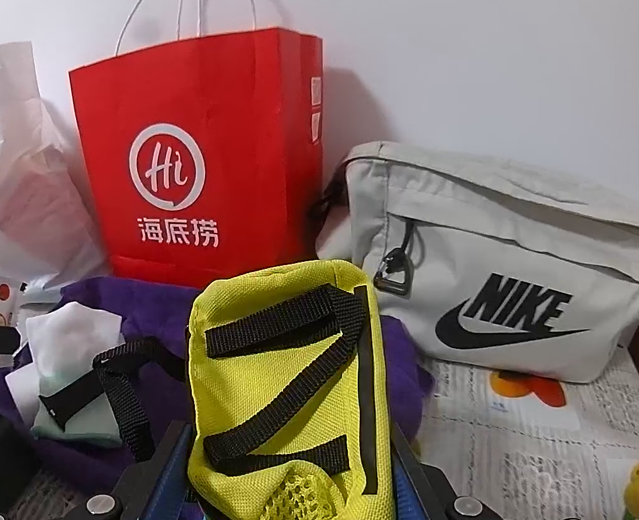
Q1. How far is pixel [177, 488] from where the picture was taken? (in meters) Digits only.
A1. 0.081

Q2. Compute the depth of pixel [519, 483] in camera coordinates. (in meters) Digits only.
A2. 0.222

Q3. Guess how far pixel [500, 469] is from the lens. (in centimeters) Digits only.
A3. 23.5

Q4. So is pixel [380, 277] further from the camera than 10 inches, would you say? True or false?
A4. true

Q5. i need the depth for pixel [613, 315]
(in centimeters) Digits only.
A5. 27.6

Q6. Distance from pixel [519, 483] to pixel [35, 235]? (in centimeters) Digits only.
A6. 51.9

